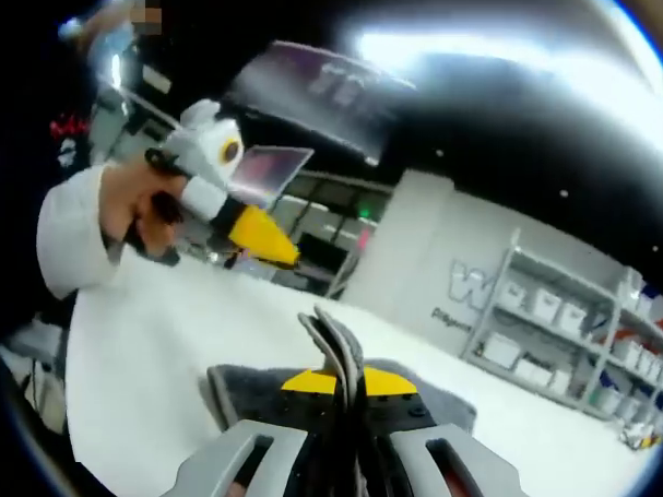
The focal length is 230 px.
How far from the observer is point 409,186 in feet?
9.563

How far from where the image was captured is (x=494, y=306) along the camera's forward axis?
2086 mm

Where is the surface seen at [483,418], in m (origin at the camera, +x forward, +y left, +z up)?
(0.273, -0.280, -0.314)

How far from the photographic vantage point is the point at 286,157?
60.4 cm

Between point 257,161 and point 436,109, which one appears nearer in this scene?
point 257,161

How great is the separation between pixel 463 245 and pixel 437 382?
99.00 inches

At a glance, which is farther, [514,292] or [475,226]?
[475,226]

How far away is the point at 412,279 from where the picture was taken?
2.689 meters

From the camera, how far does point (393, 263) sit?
8.850 feet

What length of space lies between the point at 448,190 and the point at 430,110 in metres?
1.047

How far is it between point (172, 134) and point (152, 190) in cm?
6.2

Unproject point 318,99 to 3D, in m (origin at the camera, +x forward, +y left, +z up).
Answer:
(0.592, 0.044, 0.445)

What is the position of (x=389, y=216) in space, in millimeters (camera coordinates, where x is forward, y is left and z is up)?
(2911, -741, 412)

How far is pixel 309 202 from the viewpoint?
4562 millimetres

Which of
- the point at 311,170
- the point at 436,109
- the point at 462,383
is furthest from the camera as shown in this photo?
the point at 311,170

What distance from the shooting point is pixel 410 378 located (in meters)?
0.276

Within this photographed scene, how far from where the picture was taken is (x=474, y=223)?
251.1cm

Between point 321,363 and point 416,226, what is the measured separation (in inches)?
104.18

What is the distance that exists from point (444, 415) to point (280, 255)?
278 mm

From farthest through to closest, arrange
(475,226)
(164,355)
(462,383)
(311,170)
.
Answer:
(311,170)
(475,226)
(462,383)
(164,355)

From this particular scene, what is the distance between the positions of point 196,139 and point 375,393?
22.4cm

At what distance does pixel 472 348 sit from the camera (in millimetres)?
1671

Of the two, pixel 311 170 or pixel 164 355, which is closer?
pixel 164 355
